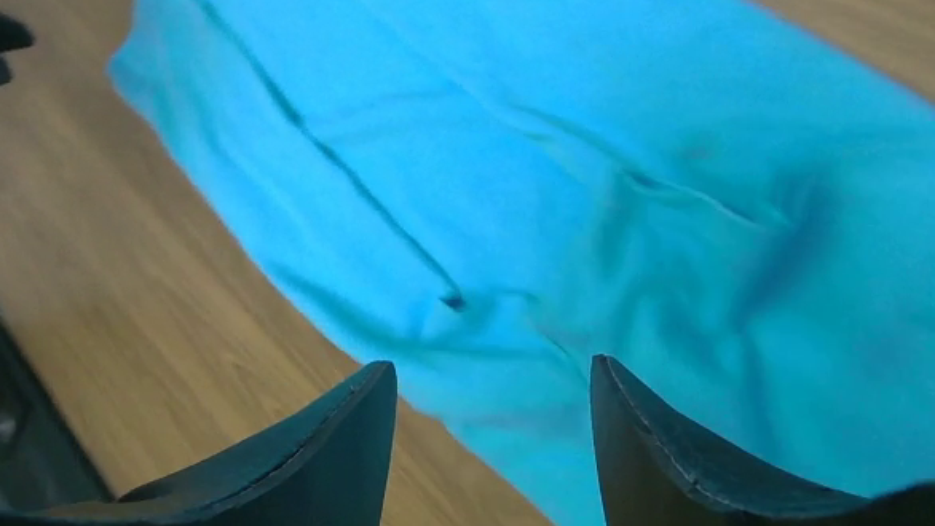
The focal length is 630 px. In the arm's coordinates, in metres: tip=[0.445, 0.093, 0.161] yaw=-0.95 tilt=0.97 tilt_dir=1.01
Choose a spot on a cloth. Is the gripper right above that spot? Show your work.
Cloth: at (512, 147)
Spot straight below the gripper: (645, 336)
Error right in the image: about -0.060 m
Error up in the image: about 0.083 m
Image right, in the arm's axes = (cos(yaw), sin(yaw)) = (cos(-0.95), sin(-0.95)) = (0.582, -0.813)
Image up, in the arm's axes = (-sin(yaw), cos(yaw)) = (0.813, 0.582)
Move = error right * image right + error up * image up = -0.060 * (0.582, -0.813) + 0.083 * (0.813, 0.582) = (0.033, 0.097) m
New position = tip + move = (0.445, 0.093) + (0.033, 0.097) = (0.478, 0.190) m
Length of the move = sqrt(0.033^2 + 0.097^2) = 0.102 m
Lined up (within 0.02 m)? 0.102 >= 0.02, so no
